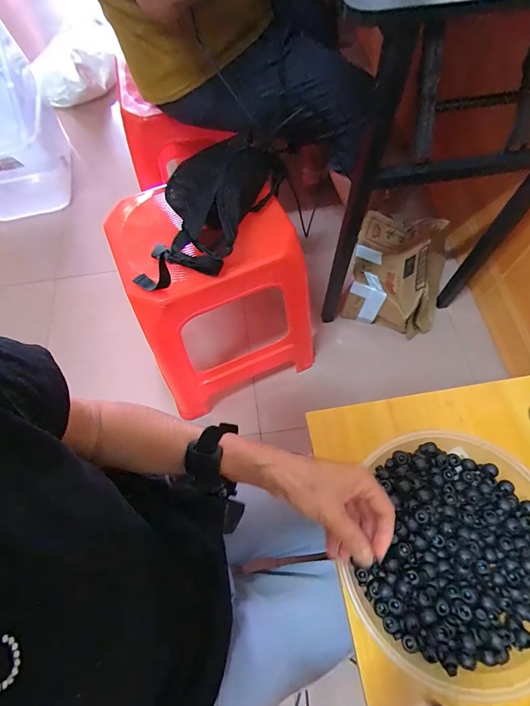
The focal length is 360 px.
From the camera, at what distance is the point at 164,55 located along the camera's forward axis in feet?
1.87

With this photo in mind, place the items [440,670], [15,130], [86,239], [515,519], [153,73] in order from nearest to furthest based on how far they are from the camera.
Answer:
[440,670] → [515,519] → [153,73] → [15,130] → [86,239]

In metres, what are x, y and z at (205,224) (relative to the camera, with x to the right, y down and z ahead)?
(-0.098, -0.213, 0.597)

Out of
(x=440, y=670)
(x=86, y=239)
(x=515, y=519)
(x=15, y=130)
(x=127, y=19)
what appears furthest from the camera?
(x=86, y=239)

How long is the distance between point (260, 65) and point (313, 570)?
2.737ft

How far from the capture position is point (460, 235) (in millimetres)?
1114

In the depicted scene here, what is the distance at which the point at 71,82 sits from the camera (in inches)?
46.52

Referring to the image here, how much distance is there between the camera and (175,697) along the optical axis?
1.187ft

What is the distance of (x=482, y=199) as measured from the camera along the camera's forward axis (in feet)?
3.27

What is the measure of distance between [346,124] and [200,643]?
95.8 centimetres

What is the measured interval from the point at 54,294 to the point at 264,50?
2.925 ft

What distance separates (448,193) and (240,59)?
0.68 metres

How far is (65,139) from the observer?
121.7 centimetres

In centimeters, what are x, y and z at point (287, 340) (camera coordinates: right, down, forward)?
(5.4, -2.9, 85.3)

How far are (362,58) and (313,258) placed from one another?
1.614ft

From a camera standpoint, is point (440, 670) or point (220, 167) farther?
point (220, 167)

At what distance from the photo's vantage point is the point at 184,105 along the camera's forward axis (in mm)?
712

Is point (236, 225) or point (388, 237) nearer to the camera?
point (236, 225)

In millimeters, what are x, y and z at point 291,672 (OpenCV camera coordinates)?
(30, 360, 408)

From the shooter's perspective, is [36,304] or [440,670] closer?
[440,670]

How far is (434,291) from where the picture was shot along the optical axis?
1.11 m

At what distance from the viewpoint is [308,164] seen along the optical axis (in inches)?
40.63

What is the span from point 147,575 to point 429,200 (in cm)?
112.4
